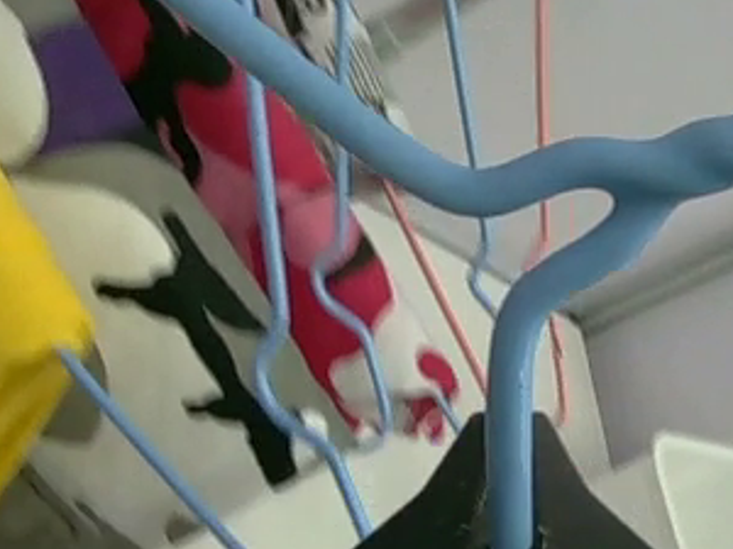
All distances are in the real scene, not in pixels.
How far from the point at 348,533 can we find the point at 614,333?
593 millimetres

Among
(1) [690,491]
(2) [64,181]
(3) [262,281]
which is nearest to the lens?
(2) [64,181]

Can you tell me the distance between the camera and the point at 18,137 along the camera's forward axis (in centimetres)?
32.8

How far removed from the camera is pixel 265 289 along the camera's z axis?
0.397 meters

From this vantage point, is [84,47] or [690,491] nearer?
[84,47]

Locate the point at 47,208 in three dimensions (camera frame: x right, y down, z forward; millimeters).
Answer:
(-103, -21, 330)

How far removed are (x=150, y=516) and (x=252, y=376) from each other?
0.068 metres

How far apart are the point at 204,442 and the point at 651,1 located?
566 mm

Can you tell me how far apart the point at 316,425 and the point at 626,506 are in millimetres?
477

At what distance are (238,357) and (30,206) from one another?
0.275ft

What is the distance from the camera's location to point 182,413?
35.0cm

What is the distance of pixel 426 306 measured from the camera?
91.0cm

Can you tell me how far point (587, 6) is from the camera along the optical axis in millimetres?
752

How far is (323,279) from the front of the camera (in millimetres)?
392

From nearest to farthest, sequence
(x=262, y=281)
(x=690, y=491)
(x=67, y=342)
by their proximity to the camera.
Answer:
(x=67, y=342)
(x=262, y=281)
(x=690, y=491)

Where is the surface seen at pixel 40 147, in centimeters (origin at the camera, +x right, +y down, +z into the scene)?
(-10.5, -4.1, 33.1)

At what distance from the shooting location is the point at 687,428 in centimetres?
106.4

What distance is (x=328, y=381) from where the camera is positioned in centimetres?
39.9

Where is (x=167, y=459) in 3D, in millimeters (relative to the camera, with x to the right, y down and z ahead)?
(-70, 66, 349)

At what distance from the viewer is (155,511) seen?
0.364 meters

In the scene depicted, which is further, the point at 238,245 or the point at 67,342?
the point at 238,245

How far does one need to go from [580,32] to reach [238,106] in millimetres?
460

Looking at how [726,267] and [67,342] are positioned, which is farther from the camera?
[726,267]
